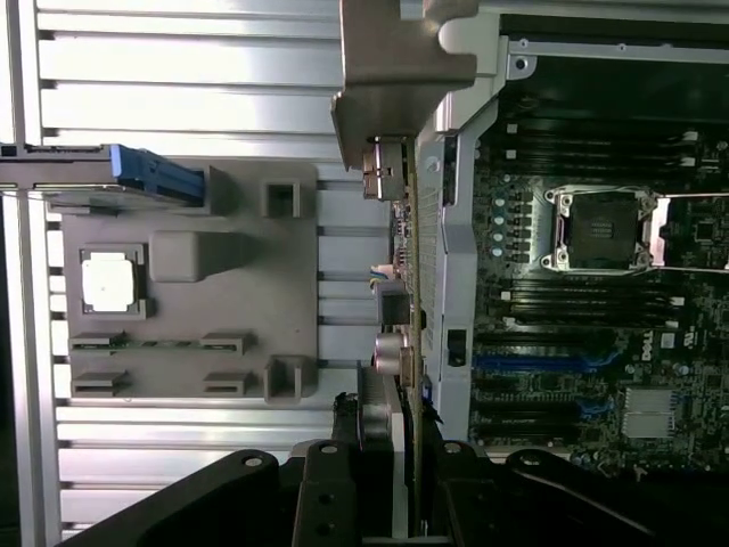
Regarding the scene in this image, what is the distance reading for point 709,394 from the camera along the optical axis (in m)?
0.40

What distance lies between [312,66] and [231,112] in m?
0.08

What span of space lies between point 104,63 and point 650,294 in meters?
0.51

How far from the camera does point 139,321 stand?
391mm

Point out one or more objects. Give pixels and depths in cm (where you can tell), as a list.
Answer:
- empty processor socket [597, 227]: 37.7 cm
- gpu [400, 285]

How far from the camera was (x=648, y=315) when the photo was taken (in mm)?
383

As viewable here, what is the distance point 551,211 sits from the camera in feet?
1.24

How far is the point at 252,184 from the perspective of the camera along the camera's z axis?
15.12 inches

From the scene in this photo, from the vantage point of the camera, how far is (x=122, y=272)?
0.37 m

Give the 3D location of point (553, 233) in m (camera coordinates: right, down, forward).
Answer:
(0.160, -0.039, 0.378)

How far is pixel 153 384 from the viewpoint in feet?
1.30

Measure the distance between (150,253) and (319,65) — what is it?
0.23 m

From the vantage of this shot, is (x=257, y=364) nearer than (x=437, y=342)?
No

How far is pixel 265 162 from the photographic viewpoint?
0.38 m

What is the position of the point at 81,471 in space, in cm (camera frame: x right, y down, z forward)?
(-26.1, 17.8, 41.0)

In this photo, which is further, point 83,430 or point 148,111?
point 83,430

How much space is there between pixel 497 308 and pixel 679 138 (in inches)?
7.96
